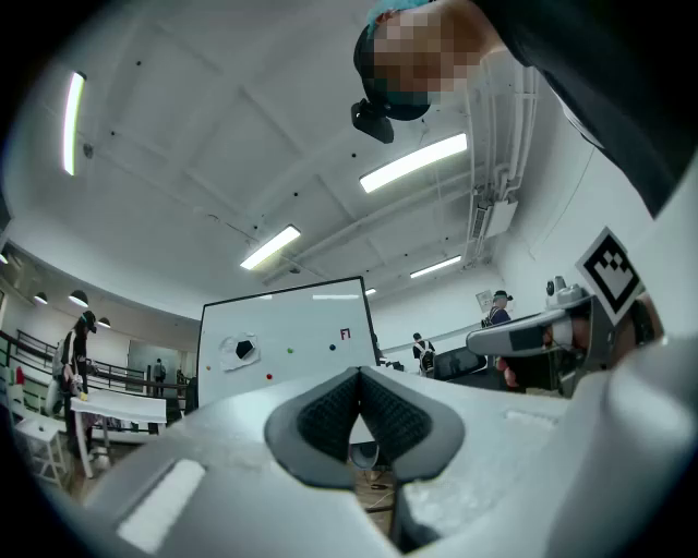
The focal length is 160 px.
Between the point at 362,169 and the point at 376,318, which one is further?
the point at 376,318

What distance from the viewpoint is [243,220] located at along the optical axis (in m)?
2.651

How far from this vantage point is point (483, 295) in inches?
152.82

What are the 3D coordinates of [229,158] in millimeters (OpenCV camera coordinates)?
(-1762, -1765, 1691)

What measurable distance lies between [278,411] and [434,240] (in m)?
4.188

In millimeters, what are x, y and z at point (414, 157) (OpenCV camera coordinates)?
(615, -1240, 1352)

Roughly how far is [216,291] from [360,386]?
14.332 ft

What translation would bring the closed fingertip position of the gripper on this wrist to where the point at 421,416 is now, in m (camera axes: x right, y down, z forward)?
(0.019, 0.000, -0.058)

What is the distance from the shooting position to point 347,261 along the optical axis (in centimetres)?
391.3

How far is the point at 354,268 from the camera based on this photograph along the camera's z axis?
4.225 m

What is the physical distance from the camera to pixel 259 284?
408.6cm

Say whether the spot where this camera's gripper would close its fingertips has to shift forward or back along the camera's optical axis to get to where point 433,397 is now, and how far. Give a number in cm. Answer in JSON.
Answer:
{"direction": "back", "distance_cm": 5.0}

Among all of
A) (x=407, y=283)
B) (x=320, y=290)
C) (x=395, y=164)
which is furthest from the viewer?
(x=407, y=283)

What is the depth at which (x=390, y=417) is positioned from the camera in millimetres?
70

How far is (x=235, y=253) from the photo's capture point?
10.289 feet

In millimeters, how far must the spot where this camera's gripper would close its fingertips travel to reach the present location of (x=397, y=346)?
4813

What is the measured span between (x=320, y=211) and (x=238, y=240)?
1.748 metres

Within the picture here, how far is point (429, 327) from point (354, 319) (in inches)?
161.77

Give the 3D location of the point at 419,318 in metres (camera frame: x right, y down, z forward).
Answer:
(1.885, 1.056, 4.444)

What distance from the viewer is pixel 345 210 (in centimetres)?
286.3

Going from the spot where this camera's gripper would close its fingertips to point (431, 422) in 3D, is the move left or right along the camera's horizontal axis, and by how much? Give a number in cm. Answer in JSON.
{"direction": "right", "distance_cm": 2.1}

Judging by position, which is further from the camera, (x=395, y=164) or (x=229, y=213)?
(x=229, y=213)

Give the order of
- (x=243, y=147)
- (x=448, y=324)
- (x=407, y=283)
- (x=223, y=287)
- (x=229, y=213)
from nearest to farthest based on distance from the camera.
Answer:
1. (x=243, y=147)
2. (x=229, y=213)
3. (x=223, y=287)
4. (x=448, y=324)
5. (x=407, y=283)

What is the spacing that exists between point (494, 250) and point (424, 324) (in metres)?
2.820

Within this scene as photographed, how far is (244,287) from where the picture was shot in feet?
12.505

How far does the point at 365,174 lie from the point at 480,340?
1.821 m
